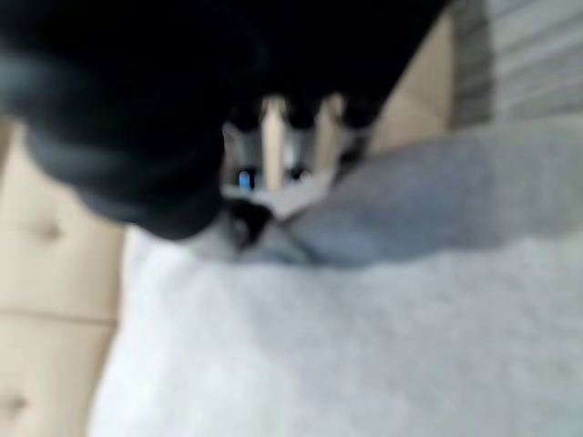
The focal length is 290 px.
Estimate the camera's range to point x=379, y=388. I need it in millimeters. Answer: Close to 82mm.
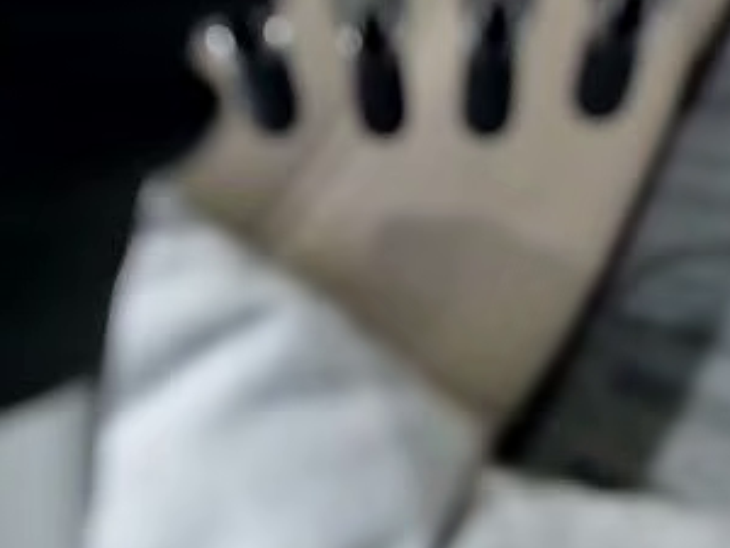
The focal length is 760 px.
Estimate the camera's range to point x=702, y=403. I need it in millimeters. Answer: Close to 403mm.
